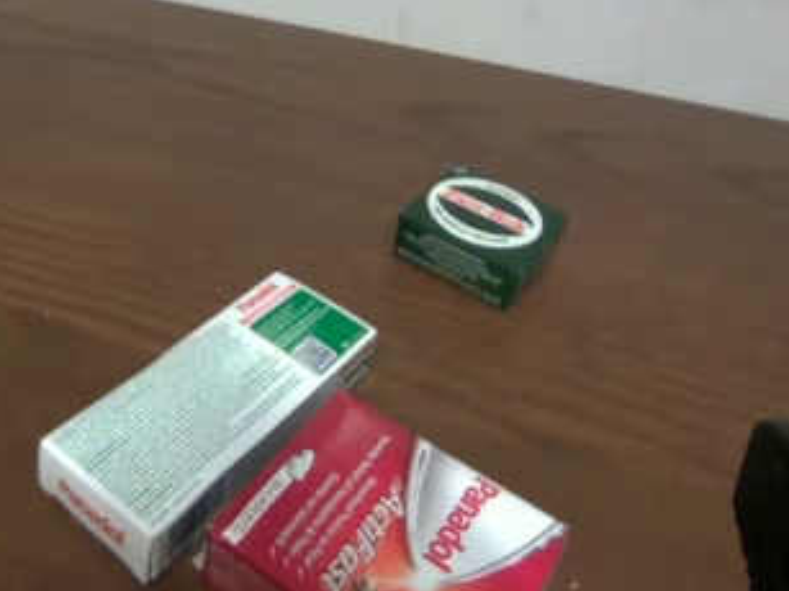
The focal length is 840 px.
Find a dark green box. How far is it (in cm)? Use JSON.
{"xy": [479, 235], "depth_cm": 38.3}
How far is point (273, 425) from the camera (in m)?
0.278
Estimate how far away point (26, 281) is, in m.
0.361
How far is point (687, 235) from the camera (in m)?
0.448
